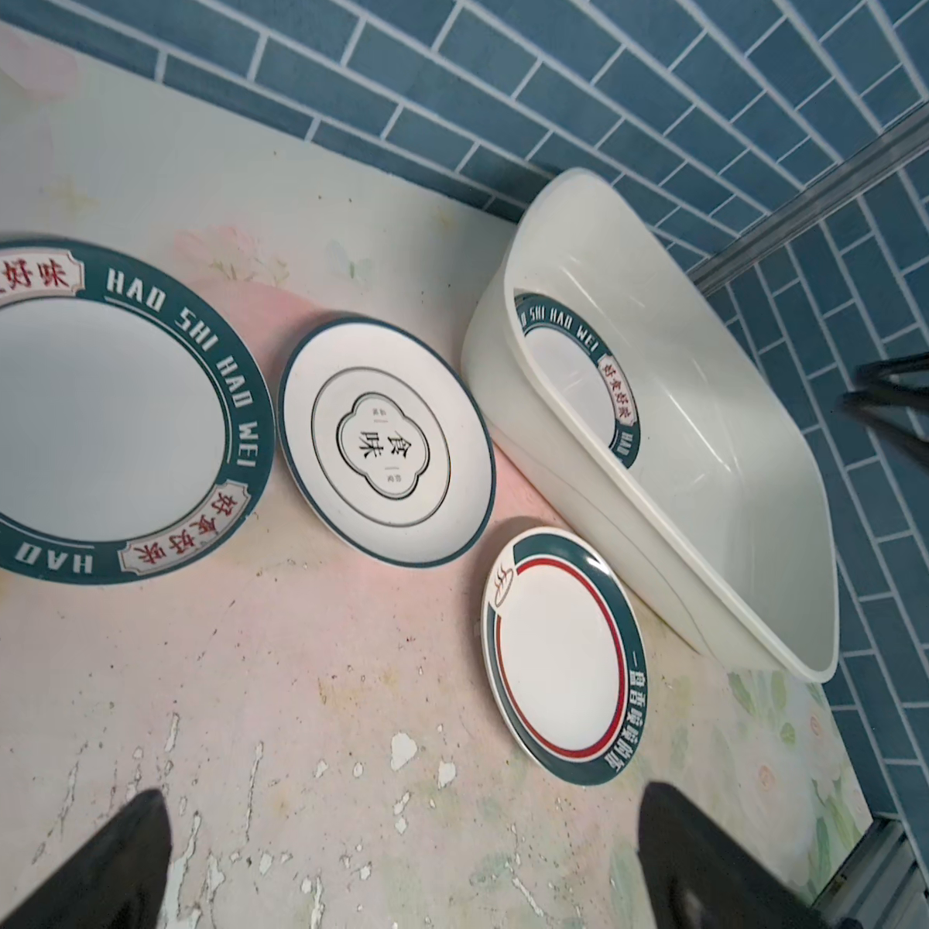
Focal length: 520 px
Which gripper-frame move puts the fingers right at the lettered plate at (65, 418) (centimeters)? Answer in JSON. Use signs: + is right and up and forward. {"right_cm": -17.5, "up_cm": 0.0, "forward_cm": 19.5}
